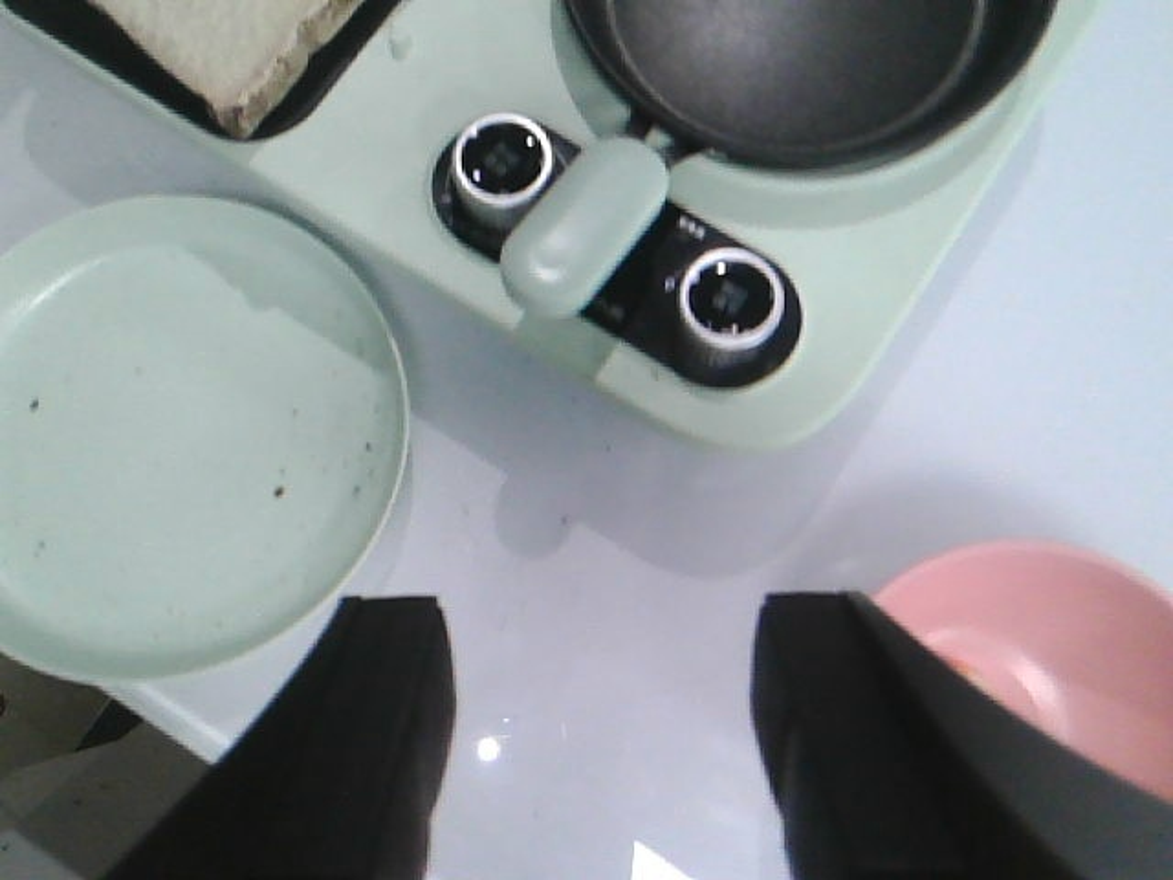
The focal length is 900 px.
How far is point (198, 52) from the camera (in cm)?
29.4
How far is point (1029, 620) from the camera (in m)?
0.311
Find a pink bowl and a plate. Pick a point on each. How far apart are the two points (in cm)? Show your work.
Pink bowl: pixel (1045, 642), depth ≈ 31.4 cm
Plate: pixel (167, 442), depth ≈ 34.6 cm
Gap across the image ≈ 32.5 cm
Depth gap = 34.6 - 31.4 = 3.2 cm
Total distance = √(gap across the image² + depth gap²) = √(32.5² + 3.2²) = 32.7 cm
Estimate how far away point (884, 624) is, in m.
0.099
